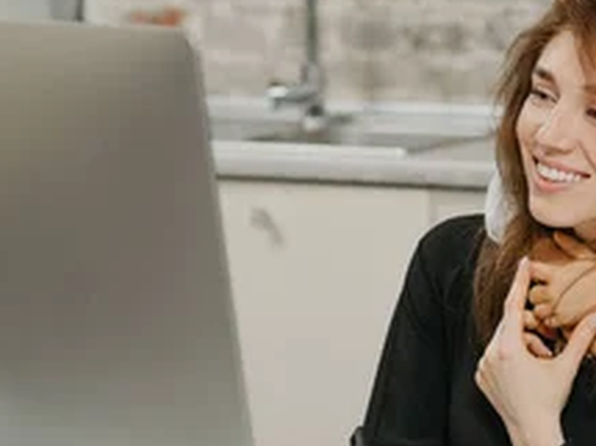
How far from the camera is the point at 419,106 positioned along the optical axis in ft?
15.4

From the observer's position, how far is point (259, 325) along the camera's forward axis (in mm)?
4227

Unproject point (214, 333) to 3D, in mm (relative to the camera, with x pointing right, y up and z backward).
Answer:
(-61, -81, -1931)

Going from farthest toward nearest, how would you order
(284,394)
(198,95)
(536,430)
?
(284,394) → (536,430) → (198,95)

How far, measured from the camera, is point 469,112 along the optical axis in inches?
183

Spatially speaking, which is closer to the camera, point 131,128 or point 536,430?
point 131,128

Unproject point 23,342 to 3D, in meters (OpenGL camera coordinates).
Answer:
(-0.21, -0.09, -2.06)

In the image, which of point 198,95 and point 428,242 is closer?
point 198,95

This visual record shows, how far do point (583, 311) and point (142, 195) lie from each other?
2.39 ft

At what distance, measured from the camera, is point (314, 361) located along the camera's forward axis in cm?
419

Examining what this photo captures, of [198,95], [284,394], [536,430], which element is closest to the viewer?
[198,95]

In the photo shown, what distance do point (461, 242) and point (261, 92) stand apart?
83.1 inches

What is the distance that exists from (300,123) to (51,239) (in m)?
2.73

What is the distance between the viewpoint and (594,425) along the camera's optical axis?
258 cm

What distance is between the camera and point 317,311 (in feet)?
13.7

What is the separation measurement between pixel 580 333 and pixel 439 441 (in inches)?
11.1

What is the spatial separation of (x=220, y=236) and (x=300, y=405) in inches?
92.3

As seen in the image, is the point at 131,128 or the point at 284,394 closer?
the point at 131,128

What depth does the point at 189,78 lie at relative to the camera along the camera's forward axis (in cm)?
186

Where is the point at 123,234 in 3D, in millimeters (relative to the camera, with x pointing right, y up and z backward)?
(-129, -8, -1955)

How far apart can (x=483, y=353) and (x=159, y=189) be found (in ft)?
2.72

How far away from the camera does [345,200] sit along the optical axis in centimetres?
412

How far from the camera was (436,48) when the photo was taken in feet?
15.4
